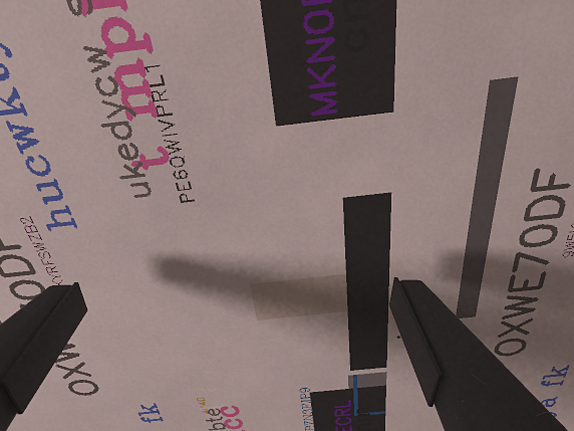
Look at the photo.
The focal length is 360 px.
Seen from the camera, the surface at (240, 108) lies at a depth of 8.3cm.
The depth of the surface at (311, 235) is 10.1cm.
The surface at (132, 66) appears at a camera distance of 7.8cm.
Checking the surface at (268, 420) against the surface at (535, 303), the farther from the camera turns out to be the surface at (268, 420).
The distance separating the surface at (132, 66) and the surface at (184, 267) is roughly 5.5cm.
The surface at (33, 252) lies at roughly 10.1cm from the camera.
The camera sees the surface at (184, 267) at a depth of 10.5cm.
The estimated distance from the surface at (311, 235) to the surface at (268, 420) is 8.5cm.
